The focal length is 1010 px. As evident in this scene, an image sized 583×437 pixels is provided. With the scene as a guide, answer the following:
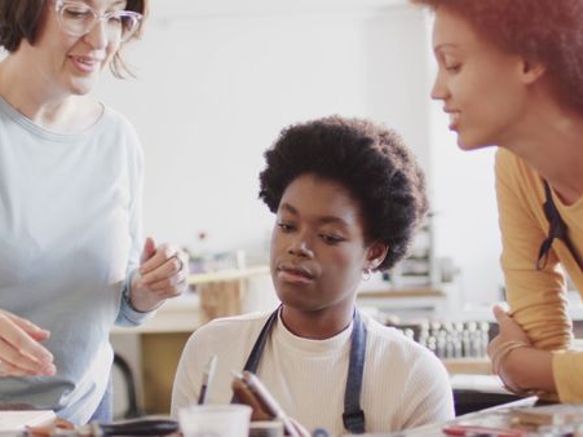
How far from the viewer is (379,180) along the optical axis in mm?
1815

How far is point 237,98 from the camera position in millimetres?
6516

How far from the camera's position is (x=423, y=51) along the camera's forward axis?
6.38 metres

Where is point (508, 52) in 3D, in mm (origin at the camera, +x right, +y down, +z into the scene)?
(280, -214, 1312)

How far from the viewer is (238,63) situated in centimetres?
652

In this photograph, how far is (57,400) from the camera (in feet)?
6.05

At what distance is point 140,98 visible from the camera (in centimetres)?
655

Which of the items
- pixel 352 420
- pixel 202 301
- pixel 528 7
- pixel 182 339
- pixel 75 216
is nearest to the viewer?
pixel 528 7

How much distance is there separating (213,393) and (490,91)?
0.61m

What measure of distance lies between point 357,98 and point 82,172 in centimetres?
469

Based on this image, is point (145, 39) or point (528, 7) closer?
point (528, 7)

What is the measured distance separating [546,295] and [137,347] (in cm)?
513

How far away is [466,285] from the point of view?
635cm

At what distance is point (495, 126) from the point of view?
1325mm

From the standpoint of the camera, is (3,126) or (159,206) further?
(159,206)

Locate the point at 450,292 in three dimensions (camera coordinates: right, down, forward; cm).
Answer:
(90, 42, 574)

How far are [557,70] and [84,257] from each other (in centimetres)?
96

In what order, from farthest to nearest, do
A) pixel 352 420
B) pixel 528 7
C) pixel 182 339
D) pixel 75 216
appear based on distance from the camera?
1. pixel 182 339
2. pixel 75 216
3. pixel 352 420
4. pixel 528 7

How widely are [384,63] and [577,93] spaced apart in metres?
5.21

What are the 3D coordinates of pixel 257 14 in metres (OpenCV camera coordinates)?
(-0.22, -1.31, 6.48)

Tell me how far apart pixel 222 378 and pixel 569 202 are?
632 mm

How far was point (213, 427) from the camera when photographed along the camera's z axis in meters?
1.08
